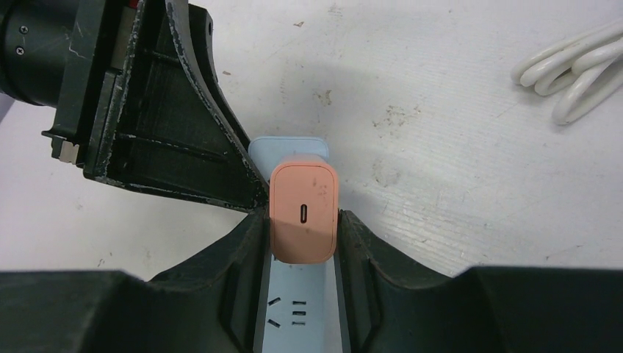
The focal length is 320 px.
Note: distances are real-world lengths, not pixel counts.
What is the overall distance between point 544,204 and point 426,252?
0.260 feet

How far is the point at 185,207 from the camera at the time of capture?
310 mm

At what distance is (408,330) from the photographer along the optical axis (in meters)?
0.054

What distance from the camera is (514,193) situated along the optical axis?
20.9cm

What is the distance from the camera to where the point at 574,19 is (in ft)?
0.748

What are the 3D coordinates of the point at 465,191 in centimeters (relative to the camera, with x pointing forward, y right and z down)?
(22.1, 10.9, 1.1)

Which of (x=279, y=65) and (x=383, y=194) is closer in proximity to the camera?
(x=383, y=194)

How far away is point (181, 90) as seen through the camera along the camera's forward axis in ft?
0.503

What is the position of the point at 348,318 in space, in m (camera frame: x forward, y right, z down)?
(0.109, 0.013, 0.048)

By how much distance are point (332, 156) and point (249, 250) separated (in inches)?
7.10

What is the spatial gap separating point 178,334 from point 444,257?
0.198 m

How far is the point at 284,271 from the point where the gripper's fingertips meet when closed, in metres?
0.048

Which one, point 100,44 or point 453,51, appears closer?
point 100,44

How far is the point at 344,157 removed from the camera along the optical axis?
0.862 feet

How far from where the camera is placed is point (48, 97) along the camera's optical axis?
152 mm

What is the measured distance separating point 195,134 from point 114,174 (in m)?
0.040

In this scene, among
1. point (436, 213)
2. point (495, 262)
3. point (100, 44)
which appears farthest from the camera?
point (436, 213)

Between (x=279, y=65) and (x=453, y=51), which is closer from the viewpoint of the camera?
(x=453, y=51)

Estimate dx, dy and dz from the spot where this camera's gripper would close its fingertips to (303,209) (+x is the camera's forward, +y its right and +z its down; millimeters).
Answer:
(-21, 1, -5)

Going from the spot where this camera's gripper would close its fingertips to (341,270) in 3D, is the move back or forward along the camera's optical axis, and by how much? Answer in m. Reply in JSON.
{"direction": "back", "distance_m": 0.023}

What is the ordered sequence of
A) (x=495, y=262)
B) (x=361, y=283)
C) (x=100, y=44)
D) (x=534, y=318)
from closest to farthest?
1. (x=534, y=318)
2. (x=361, y=283)
3. (x=100, y=44)
4. (x=495, y=262)

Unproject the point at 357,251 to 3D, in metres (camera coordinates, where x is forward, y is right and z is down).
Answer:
(0.093, 0.014, 0.022)

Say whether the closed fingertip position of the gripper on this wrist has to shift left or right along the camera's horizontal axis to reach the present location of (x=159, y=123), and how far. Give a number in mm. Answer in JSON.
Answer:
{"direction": "left", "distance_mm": 69}

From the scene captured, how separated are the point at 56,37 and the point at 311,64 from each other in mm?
206

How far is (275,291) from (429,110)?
0.176 m

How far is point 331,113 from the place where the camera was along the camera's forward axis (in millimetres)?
280

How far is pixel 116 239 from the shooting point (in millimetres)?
332
